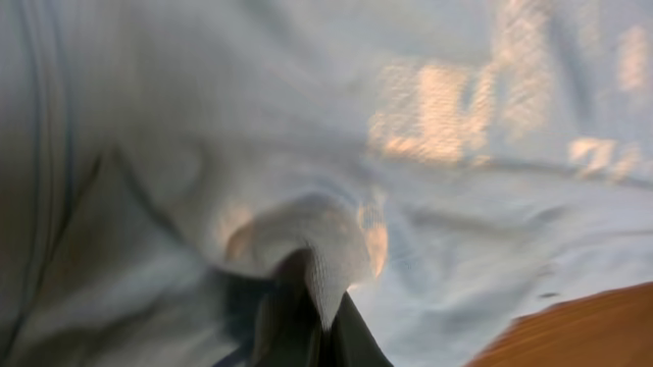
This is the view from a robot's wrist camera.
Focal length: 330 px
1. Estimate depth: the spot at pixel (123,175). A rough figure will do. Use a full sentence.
The z-distance from the camera to the spot at pixel (123,175) is 11 cm.
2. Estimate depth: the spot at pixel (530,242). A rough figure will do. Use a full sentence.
The z-distance from the camera to the spot at pixel (530,242) is 20 cm.
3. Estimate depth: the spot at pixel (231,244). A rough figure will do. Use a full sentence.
The z-distance from the camera to the spot at pixel (231,244) is 12 cm.
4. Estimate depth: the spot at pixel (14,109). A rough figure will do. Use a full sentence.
The z-distance from the camera to the spot at pixel (14,109) is 10 cm.
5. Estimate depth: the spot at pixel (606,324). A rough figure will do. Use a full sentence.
The z-distance from the camera to the spot at pixel (606,324) is 26 cm.
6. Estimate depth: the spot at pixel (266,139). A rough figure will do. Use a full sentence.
The z-distance from the camera to the spot at pixel (266,139) is 13 cm.
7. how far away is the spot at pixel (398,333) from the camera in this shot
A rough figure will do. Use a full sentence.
From the viewpoint of this photo, the spot at pixel (398,333) is 17 cm away.
